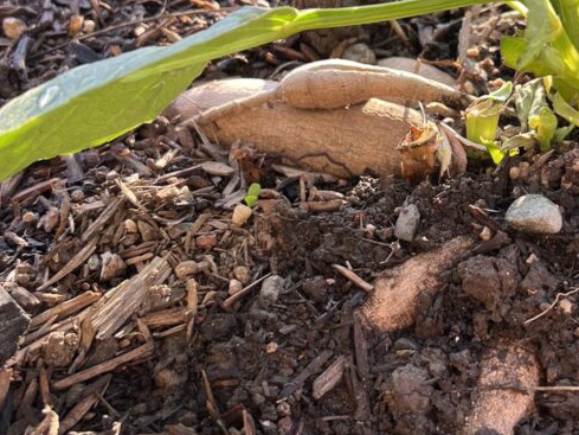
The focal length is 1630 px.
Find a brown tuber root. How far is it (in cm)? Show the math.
Position in the image: (325, 115)
Edges: (168, 108), (457, 142)
Size in the image = √((457 − 168)² + (142 − 108)²) = 291 px
Real size ≈ 12.6 cm
Depth = focal length × real size / size in the image = 1630 × 12.6 / 291 = 70.6 cm
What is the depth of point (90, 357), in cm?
64.3
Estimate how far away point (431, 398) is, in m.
0.611
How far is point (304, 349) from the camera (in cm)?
63.6
